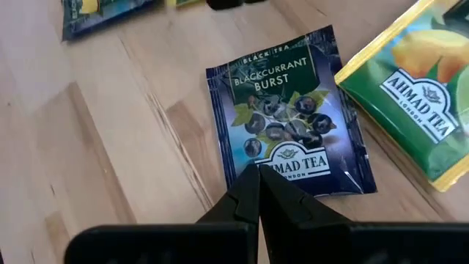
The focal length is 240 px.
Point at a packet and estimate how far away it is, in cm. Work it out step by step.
Position in the image: (287, 123)
Edges: (219, 144), (353, 108)
Span in the image = √((353 − 219)² + (144 − 108)²) = 139 px
True span ≈ 6.5 cm
Distance = focal length × true span / span in the image = 240 × 6.5 / 139 = 11.2 cm
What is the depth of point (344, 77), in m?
0.108
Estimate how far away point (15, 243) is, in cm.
14.5
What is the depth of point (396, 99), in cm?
10.1
